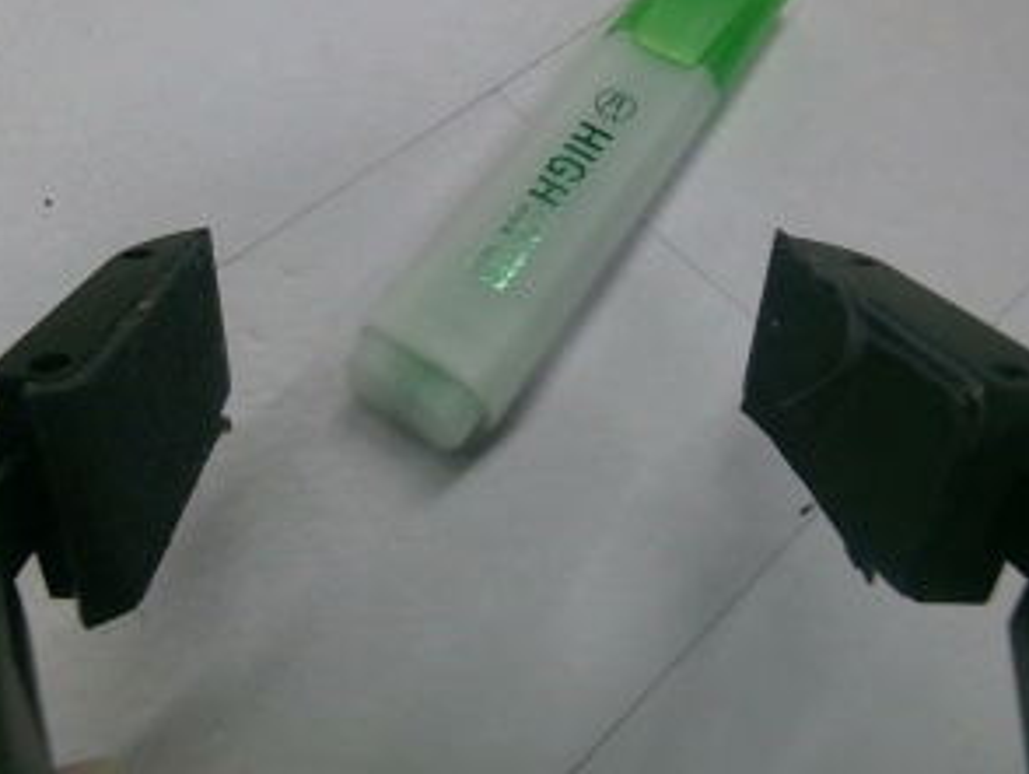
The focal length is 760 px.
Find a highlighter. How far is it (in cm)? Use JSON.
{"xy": [554, 197], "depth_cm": 11.9}
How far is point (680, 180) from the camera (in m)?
0.139
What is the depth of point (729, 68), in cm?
13.7
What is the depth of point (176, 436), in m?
0.089
